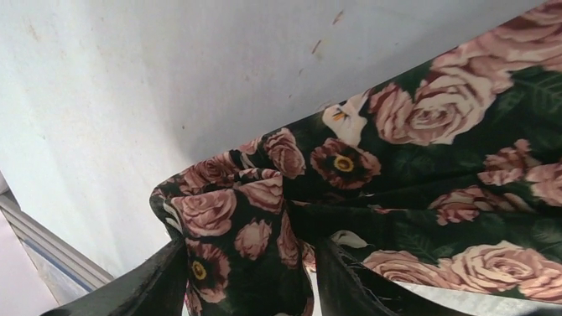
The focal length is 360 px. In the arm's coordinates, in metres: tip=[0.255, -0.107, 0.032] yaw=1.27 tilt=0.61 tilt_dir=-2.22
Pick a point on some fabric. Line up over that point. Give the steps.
Fabric: at (445, 172)
Where the gripper would land: (253, 244)
Gap right in the picture ≈ 0.058 m
Gap up in the picture ≈ 0.047 m
Picture right, in the arm's axes = (cos(yaw), sin(yaw)) = (cos(1.27), sin(1.27)) = (0.296, 0.955)
Picture up, in the arm's axes = (-sin(yaw), cos(yaw)) = (-0.955, 0.296)
Move = gap right × picture right + gap up × picture up = 0.058 × (0.296, 0.955) + 0.047 × (-0.955, 0.296) = (-0.028, 0.069) m
New position = tip + move = (0.255, -0.107) + (-0.028, 0.069) = (0.227, -0.038) m
Length of the move = √((-0.028)² + 0.069²) = 0.074 m
Lined up already (within 0.02 m)? 0.074 ≥ 0.02, so no
